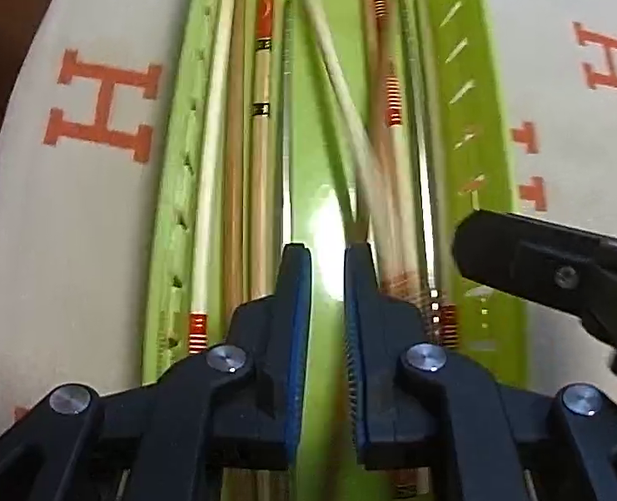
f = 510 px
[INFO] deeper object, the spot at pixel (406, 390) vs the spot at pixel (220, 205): the spot at pixel (220, 205)
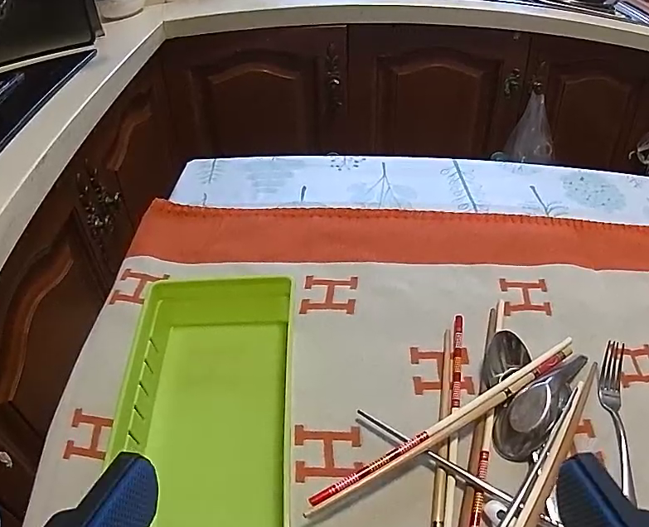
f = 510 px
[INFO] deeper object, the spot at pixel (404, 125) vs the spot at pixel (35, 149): the spot at pixel (404, 125)
